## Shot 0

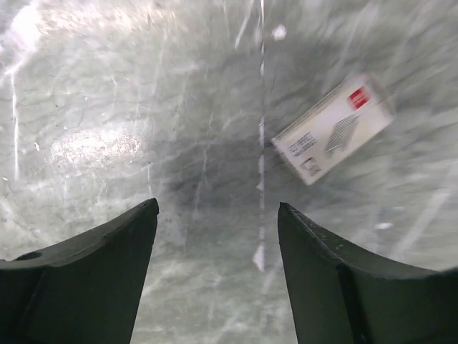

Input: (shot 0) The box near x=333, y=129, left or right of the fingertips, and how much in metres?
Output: 0.06 m to the right
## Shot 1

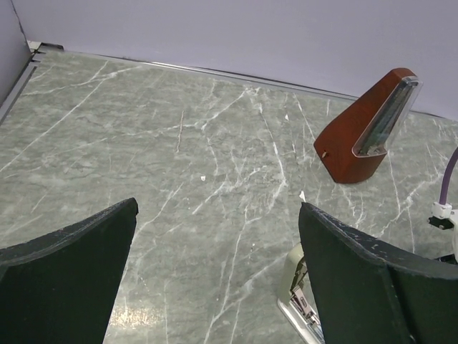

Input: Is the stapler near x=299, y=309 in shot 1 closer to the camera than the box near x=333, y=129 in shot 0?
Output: No
